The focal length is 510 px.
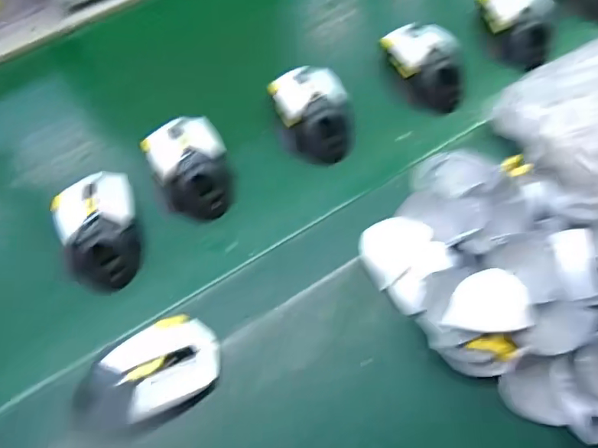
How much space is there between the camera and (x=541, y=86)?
1.621ft

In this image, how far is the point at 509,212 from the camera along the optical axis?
44.3 cm

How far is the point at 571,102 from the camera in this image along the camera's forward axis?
484mm

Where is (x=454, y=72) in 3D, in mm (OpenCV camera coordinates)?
(165, -160, 536)

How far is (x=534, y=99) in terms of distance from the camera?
493 millimetres

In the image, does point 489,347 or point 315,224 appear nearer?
point 489,347

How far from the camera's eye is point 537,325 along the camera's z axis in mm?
395

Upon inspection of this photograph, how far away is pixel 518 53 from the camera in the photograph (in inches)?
22.26

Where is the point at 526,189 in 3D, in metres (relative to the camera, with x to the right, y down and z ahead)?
(0.201, -0.030, 0.447)

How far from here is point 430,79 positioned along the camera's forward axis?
53.7 cm

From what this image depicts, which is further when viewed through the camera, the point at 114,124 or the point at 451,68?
the point at 114,124

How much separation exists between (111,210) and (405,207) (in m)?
0.275

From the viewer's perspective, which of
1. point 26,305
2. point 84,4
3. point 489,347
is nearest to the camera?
point 489,347

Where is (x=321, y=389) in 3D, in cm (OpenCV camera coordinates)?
(1.8, 13.6, 41.5)

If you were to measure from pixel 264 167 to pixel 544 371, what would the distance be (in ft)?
1.012

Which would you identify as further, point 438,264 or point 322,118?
point 322,118

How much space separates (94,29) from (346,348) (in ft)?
1.865

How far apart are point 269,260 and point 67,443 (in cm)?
21.7

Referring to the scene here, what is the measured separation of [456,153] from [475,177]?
0.041 metres

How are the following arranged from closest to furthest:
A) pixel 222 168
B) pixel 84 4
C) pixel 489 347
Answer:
pixel 489 347 → pixel 222 168 → pixel 84 4

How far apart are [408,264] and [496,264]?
73mm

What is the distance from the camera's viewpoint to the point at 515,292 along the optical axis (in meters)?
0.405

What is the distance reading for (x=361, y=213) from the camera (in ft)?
1.635
